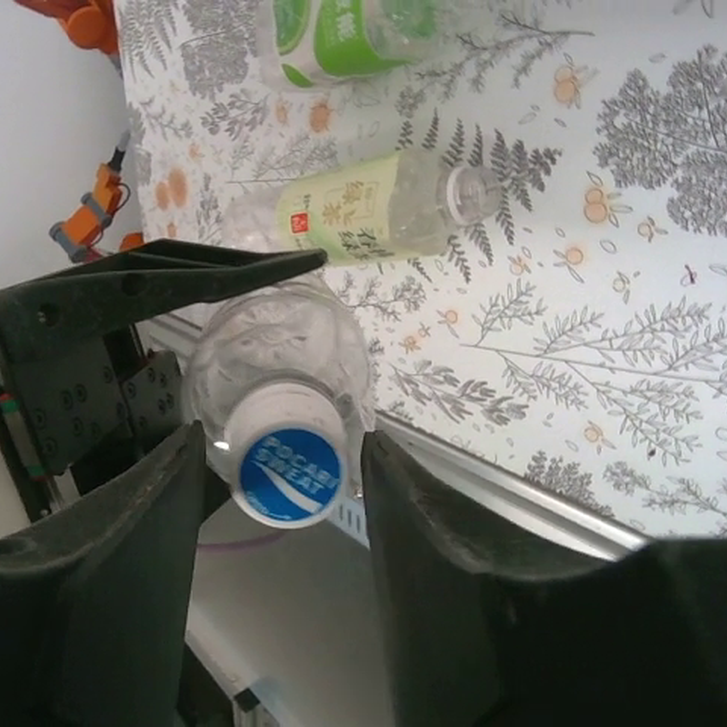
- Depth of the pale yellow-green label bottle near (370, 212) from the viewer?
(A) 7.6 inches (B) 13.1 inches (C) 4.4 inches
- B
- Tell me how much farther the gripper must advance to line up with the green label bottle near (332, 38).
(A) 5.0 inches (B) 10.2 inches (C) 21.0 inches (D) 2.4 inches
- B
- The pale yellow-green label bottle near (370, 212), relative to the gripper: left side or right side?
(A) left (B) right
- B
